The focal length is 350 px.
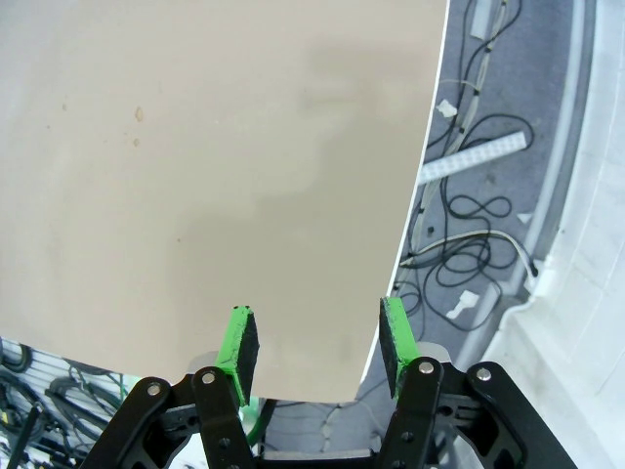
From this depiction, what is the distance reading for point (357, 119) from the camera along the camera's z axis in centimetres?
25.6

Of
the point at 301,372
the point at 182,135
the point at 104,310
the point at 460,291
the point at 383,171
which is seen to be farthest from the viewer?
the point at 460,291

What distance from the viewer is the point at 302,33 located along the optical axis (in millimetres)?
226

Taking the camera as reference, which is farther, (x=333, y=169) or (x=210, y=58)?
(x=333, y=169)

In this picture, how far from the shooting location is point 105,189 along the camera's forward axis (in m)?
0.266

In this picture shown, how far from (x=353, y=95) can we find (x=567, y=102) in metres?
1.333

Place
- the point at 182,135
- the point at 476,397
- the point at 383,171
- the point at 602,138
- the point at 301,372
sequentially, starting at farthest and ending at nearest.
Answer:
the point at 602,138, the point at 301,372, the point at 383,171, the point at 182,135, the point at 476,397

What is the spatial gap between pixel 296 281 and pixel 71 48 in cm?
28.8

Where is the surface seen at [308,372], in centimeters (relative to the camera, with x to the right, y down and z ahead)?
(-0.5, 14.3, 36.7)

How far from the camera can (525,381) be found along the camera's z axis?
107.1 cm

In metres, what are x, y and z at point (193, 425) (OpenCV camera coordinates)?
(-0.039, 0.061, 0.101)

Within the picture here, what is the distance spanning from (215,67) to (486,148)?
1127 mm

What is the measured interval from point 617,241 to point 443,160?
2.141 feet

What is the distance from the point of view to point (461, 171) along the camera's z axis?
1135mm

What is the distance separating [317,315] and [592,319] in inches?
40.77

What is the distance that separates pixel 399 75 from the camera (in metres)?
0.243

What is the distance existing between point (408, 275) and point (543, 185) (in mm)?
655

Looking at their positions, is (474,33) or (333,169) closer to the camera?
(333,169)

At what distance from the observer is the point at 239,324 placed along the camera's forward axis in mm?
130

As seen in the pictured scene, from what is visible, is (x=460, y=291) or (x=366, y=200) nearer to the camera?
(x=366, y=200)

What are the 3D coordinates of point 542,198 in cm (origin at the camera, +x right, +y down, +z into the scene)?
(90.8, -16.8, 118.9)

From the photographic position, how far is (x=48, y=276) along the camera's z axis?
0.298 meters

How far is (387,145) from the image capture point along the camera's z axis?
26.6 centimetres
